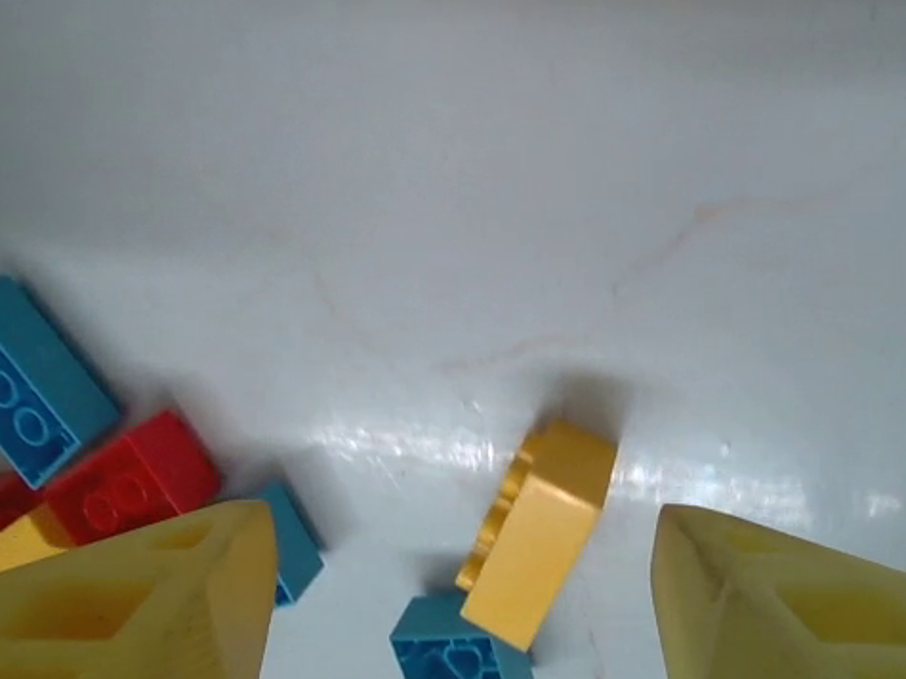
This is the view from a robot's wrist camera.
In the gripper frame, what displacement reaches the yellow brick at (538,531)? Right 18 mm; down 63 mm; forward 63 mm
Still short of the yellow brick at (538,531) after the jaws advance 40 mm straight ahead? Yes
